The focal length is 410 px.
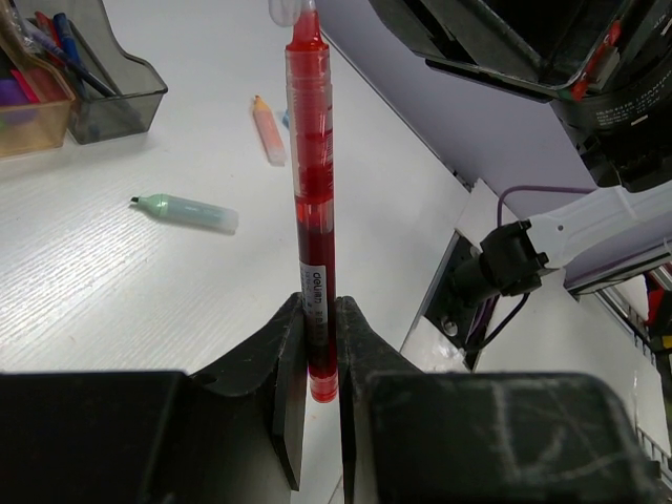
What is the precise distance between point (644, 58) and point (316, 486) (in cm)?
38.2

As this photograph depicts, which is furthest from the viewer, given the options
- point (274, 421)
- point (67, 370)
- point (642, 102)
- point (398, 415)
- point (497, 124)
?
point (497, 124)

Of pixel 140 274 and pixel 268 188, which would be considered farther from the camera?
pixel 268 188

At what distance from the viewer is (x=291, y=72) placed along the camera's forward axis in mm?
80

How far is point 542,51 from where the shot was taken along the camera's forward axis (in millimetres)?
105

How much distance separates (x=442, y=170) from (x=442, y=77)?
16.5cm

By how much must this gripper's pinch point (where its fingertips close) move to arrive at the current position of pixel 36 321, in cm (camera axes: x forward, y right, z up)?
(15.4, -22.0, -3.2)

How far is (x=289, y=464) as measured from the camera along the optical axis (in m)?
0.092

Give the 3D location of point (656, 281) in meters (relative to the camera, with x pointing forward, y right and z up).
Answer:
(1.081, 0.846, -0.064)

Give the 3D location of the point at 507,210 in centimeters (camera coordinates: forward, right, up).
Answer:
(81.0, 33.3, 9.3)

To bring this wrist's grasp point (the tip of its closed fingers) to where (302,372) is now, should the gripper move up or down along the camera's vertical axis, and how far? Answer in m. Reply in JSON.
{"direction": "down", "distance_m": 0.018}

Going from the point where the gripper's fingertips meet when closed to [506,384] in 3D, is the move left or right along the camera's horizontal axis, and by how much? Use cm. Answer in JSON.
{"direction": "right", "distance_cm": 2.0}

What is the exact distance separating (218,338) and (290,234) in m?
0.154

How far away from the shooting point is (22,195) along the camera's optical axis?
335mm

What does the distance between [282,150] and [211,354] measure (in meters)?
0.278

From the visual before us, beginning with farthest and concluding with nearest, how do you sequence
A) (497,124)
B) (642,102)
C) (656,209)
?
(497,124) → (656,209) → (642,102)

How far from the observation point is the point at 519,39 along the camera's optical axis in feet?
0.333

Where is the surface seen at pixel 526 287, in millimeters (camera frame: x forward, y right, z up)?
(513, 235, -37)

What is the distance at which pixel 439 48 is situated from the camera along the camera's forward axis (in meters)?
0.114

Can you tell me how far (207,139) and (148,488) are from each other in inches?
19.04

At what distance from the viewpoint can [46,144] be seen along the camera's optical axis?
1.172 feet

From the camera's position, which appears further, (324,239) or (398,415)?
(324,239)

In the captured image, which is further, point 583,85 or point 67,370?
point 67,370

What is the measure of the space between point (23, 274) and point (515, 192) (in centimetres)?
77.1

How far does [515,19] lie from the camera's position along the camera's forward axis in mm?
102

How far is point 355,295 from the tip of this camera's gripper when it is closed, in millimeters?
351

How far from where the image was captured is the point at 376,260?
545 mm
